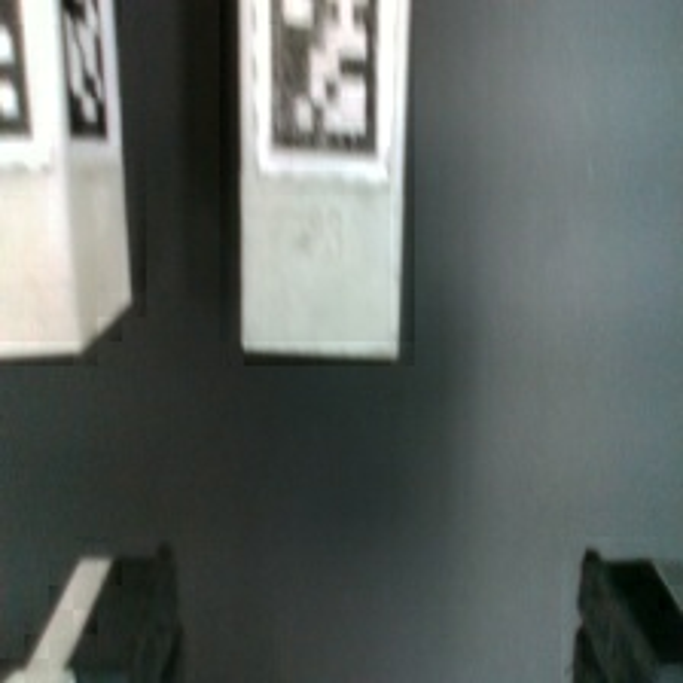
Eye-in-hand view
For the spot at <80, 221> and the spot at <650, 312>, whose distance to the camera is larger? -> the spot at <650, 312>
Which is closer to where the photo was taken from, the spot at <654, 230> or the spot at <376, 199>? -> the spot at <376, 199>
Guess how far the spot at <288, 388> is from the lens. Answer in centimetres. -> about 12.4 cm
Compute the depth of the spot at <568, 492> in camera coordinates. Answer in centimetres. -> about 13.7 cm
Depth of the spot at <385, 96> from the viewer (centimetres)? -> about 8.7 cm
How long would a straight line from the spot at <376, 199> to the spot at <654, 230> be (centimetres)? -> about 8.7 cm
